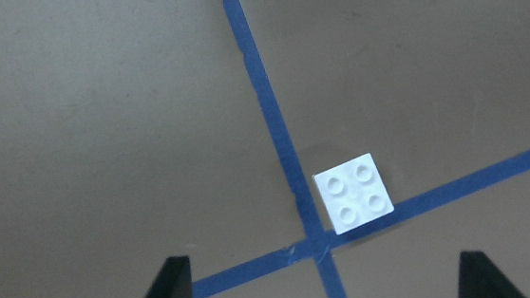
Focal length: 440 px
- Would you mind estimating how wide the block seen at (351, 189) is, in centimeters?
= 3.2
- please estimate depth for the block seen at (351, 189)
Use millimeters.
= 227
